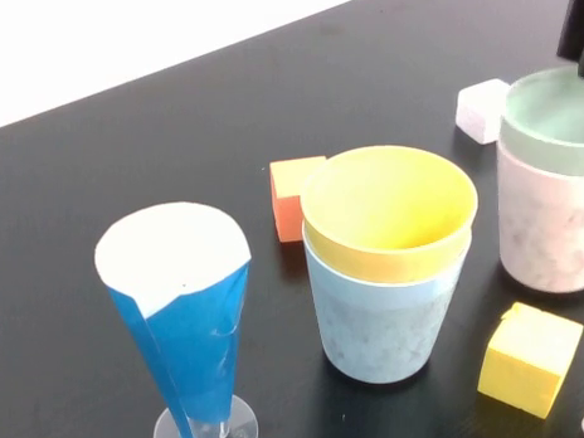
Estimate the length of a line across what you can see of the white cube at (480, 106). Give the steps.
Real span ≈ 4.4 cm
Opposite edges: (473, 138), (486, 80)
Span in pixels = √((486 - 473)² + (138 - 80)²) = 59 px
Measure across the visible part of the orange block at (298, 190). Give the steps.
Real span ≈ 5.1 cm
Opposite edges: (298, 159), (298, 241)
Span in pixels = 241 - 159 = 82 px
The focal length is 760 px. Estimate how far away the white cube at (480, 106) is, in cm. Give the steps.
Distance from the camera = focal length × real span / span in pixels = 760 × 4.4 / 59 = 56.7 cm
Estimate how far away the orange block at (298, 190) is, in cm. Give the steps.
Distance from the camera = focal length × real span / span in pixels = 760 × 5.1 / 82 = 47.3 cm
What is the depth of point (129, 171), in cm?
54.9
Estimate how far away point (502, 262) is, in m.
0.457
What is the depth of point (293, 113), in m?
0.596
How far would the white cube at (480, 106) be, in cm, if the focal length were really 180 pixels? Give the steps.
Distance from the camera = focal length × real span / span in pixels = 180 × 4.4 / 59 = 13.4 cm
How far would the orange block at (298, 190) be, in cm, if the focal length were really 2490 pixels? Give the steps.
Distance from the camera = focal length × real span / span in pixels = 2490 × 5.1 / 82 = 154.9 cm
